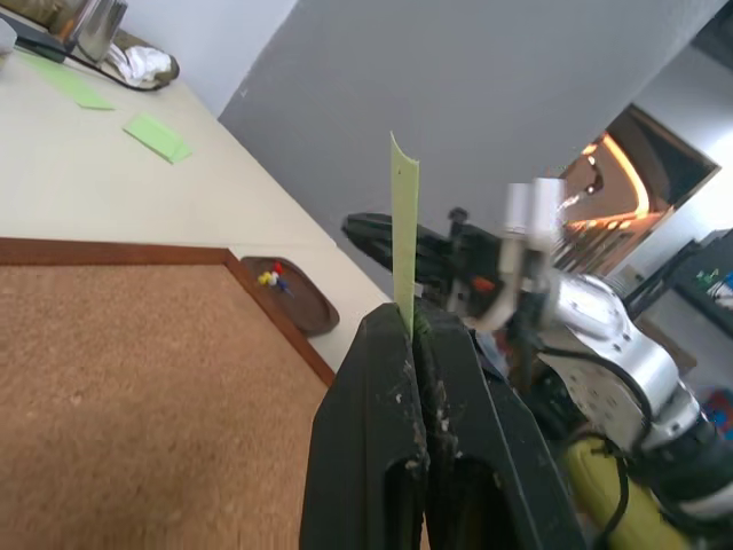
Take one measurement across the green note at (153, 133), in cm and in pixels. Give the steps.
True span ≈ 6.9 cm
Endpoints: (132, 119), (186, 156)
Apparent span = sqrt((186 - 132)^2 + (156 - 119)^2) = 65 px
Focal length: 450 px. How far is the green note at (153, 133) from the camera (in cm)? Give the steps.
Depth = focal length * true span / apparent span = 450 * 6.9 / 65 = 47.8 cm
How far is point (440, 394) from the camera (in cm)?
6.3
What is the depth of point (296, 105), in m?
0.820
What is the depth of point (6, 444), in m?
0.152
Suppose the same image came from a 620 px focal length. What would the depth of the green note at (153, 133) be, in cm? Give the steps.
Depth = focal length * true span / apparent span = 620 * 6.9 / 65 = 65.8 cm
